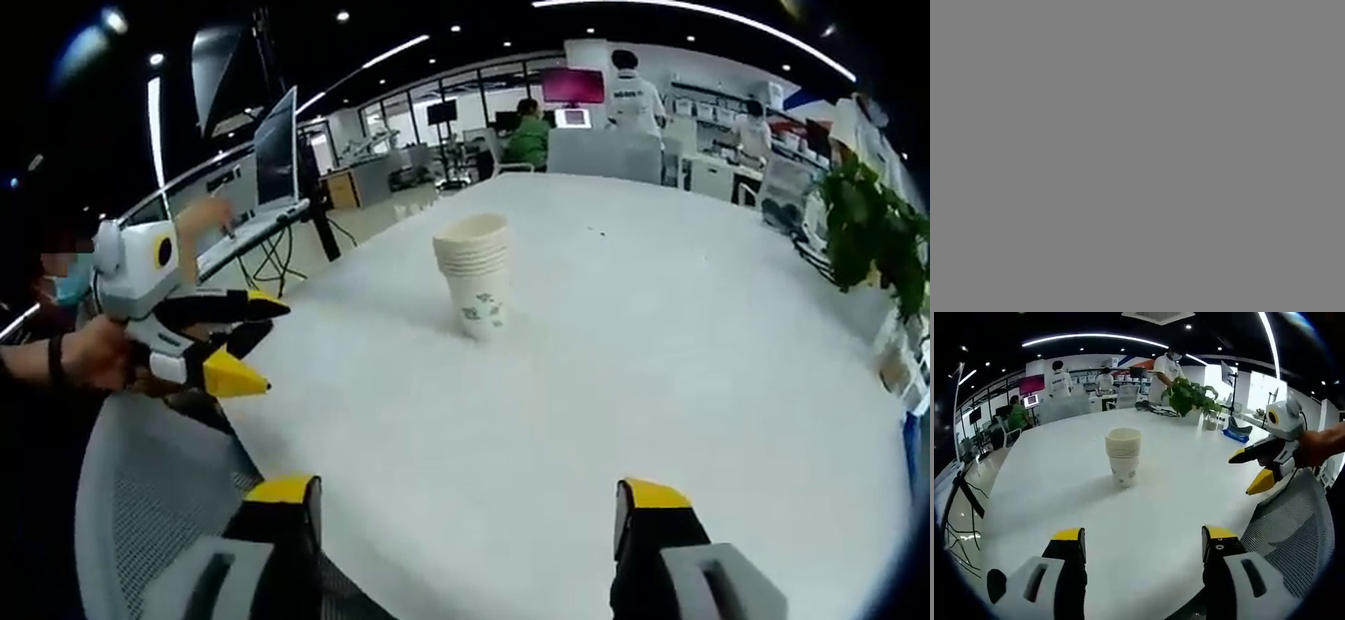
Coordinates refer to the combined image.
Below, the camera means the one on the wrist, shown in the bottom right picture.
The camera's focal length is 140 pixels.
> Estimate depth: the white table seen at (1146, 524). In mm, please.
The estimated depth of the white table seen at (1146, 524) from the camera is 230mm.
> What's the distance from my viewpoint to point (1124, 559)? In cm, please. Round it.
The z-distance from the camera to point (1124, 559) is 17cm.
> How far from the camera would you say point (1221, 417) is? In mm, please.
The z-distance from the camera to point (1221, 417) is 740mm.
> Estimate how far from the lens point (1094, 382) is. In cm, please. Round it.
Point (1094, 382) is at a depth of 396cm.
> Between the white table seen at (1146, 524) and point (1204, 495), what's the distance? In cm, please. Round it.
Measured in 3D, the distance from the white table seen at (1146, 524) to point (1204, 495) is 16cm.
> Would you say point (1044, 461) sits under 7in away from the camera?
no
